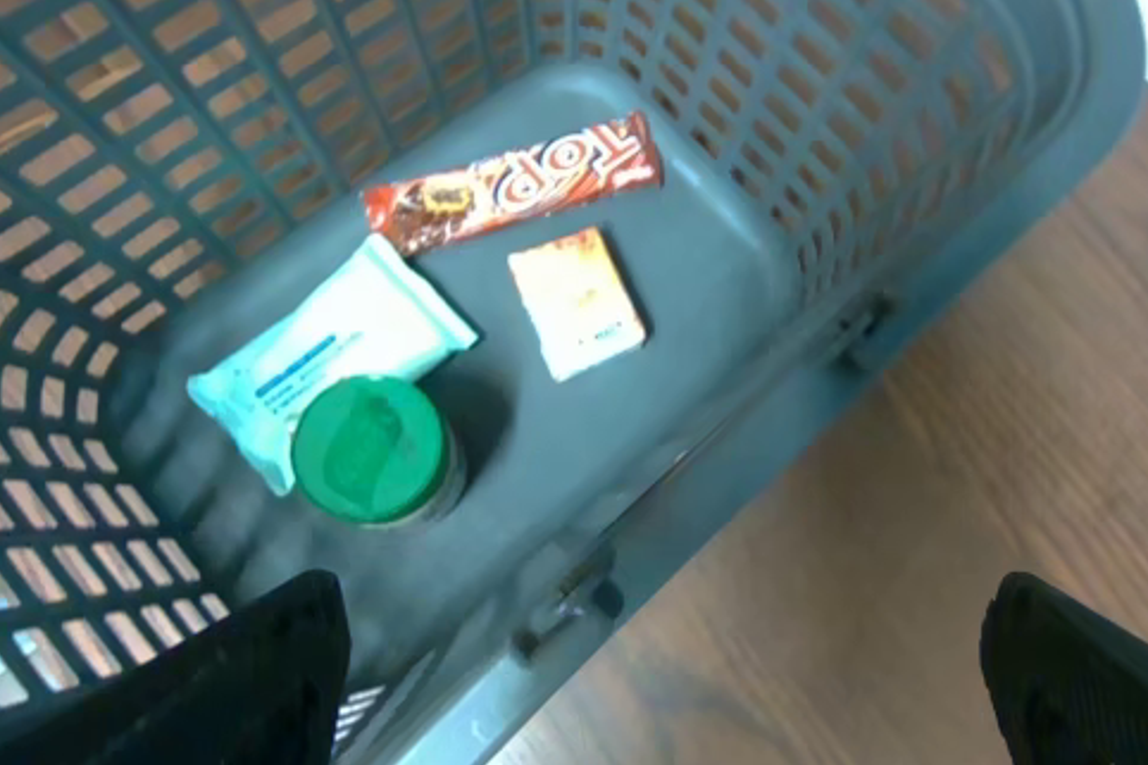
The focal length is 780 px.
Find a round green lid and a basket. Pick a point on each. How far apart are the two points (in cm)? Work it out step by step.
Round green lid: pixel (372, 437), depth ~ 34.4 cm
Basket: pixel (175, 70), depth ~ 31.7 cm
Offset across the image ~ 17.1 cm
Depth offset = 34.4 - 31.7 = 2.7 cm
Distance = sqrt(offset across the image**2 + depth offset**2) = sqrt(17.1**2 + 2.7**2) = 17.3 cm
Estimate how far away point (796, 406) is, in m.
0.203
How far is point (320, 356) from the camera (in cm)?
41.1
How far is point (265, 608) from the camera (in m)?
0.080
